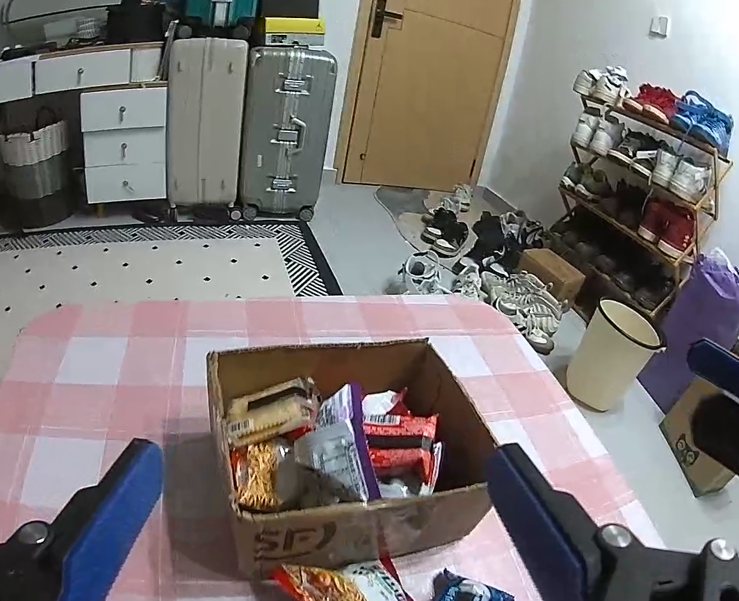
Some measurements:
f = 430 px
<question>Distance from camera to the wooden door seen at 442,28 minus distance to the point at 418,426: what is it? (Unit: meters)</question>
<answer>2.25 m</answer>
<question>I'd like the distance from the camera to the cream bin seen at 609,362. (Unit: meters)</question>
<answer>1.42 m</answer>
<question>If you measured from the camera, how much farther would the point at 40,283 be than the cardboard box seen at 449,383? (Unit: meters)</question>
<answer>1.03 m</answer>
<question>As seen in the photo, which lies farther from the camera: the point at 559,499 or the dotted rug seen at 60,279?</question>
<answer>the dotted rug seen at 60,279</answer>
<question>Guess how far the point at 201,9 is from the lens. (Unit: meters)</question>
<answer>1.58 m</answer>
